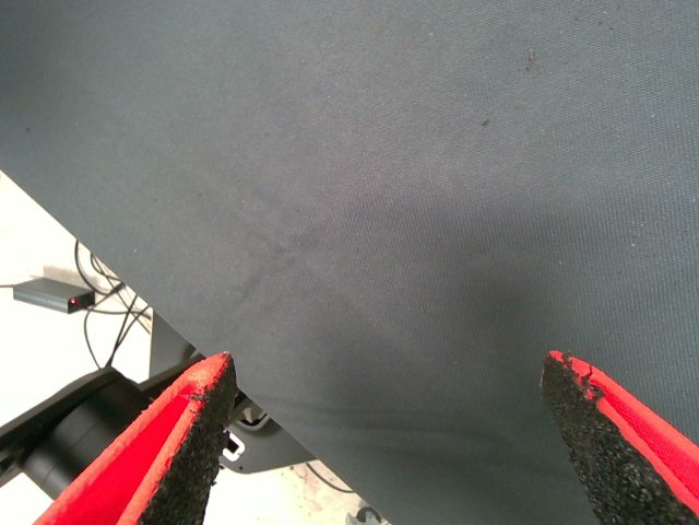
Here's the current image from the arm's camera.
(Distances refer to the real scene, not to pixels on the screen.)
direct distance the spot at pixel x=47, y=445–the spot at pixel x=201, y=322:
13.9 in.
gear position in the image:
Not in frame.
dist the spot at pixel x=564, y=326 to the small black box near x=49, y=296:
71.9 in.
the spot at pixel x=523, y=376 ↔ the spot at pixel x=271, y=301 distance:
4.2 in.
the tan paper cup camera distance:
Tan paper cup not visible.
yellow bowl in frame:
False.
